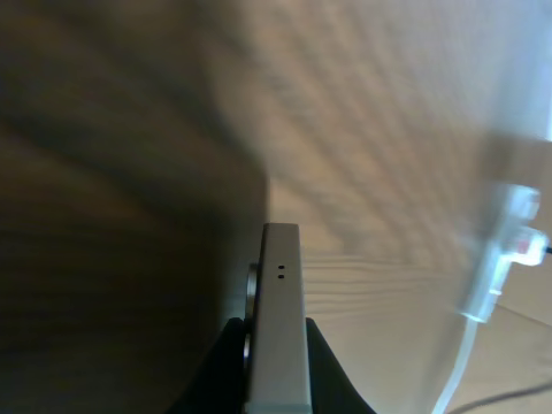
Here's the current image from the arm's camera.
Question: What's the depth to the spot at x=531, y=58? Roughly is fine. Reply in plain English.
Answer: Looking through the camera, the spot at x=531, y=58 is about 35 cm away.

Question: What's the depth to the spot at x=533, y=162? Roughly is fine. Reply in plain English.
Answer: Looking through the camera, the spot at x=533, y=162 is about 69 cm away.

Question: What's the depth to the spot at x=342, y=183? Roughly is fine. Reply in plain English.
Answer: Looking through the camera, the spot at x=342, y=183 is about 13 cm away.

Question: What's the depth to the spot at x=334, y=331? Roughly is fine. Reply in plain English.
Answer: Looking through the camera, the spot at x=334, y=331 is about 16 cm away.

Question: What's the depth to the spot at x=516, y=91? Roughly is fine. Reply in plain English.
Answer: Looking through the camera, the spot at x=516, y=91 is about 34 cm away.

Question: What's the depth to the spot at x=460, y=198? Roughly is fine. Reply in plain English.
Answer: Looking through the camera, the spot at x=460, y=198 is about 29 cm away.

